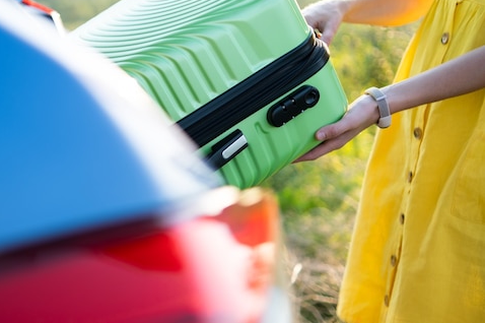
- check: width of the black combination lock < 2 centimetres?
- no
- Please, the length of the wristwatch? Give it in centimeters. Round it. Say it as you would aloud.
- seven centimetres
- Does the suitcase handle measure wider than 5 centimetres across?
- no
